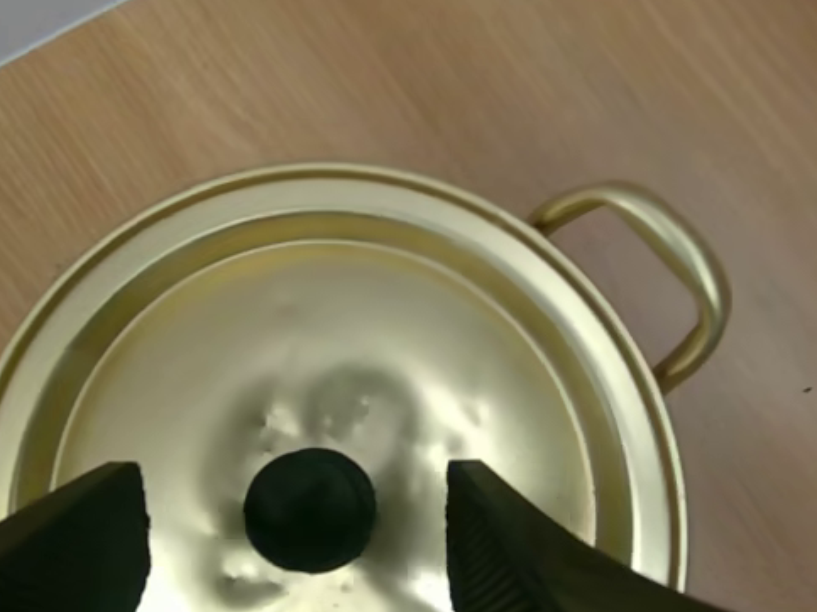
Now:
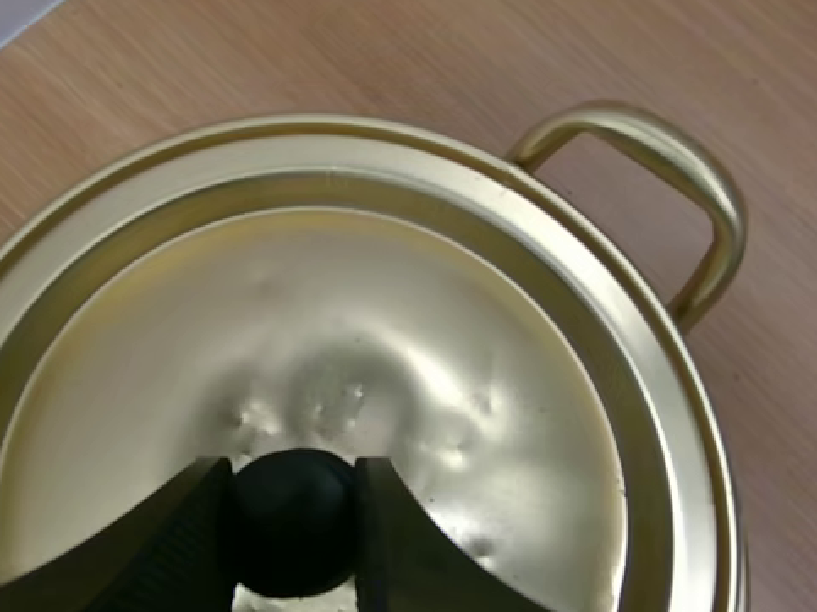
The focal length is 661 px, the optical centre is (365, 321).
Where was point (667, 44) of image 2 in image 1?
[709, 123]
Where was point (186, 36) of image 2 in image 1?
[272, 31]
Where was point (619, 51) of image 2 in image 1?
[663, 121]
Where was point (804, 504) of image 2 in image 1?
[739, 566]
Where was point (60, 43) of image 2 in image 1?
[158, 16]
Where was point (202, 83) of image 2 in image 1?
[277, 77]
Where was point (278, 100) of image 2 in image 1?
[342, 106]
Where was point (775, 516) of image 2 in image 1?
[711, 571]
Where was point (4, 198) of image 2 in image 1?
[83, 147]
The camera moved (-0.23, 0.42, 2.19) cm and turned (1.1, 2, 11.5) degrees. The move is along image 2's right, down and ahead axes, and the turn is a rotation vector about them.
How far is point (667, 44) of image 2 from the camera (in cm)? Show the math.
Match in image 1: (709, 123)
Lens distortion: small
Without the rotation = (709, 123) rotated by (-1.1, -2, -11.5) degrees = (635, 79)
Parallax in y = 79 - 44 = 35 px
Pixels from centre = 79 - 321 = -242 px
Depth = (focal length * move down - pixels from centre * move ahead) / parallax = (661 * 0.42 - (-242) * 2.19) / 35 = (277.62 - (-529.98)) / 35 = 807.6 / 35 = 23.1 cm
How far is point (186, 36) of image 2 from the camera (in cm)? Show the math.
Match in image 1: (272, 31)
Lens distortion: small
Without the rotation = (272, 31) rotated by (-1.1, -2, -11.5) degrees = (195, 71)
Parallax in y = 71 - 36 = 35 px
Pixels from centre = 71 - 321 = -250 px
Depth = (focal length * move down - pixels from centre * move ahead) / parallax = (661 * 0.42 - (-250) * 2.19) / 35 = (277.62 - (-547.5)) / 35 = 825.12 / 35 = 23.6 cm
